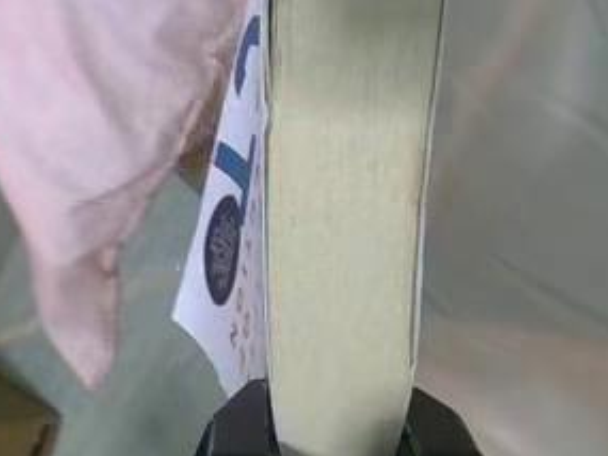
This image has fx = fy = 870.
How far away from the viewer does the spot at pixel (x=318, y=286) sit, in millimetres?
It's roughly 80 mm from the lens.
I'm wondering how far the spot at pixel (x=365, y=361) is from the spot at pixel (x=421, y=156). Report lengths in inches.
Best guess: 0.8 in.
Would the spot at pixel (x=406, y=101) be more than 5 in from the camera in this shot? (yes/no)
No.
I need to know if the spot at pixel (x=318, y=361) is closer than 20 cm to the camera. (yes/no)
Yes.
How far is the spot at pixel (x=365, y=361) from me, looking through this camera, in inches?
Depth: 3.2 in.
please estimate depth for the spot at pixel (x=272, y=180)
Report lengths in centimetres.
Close to 7.9 cm.
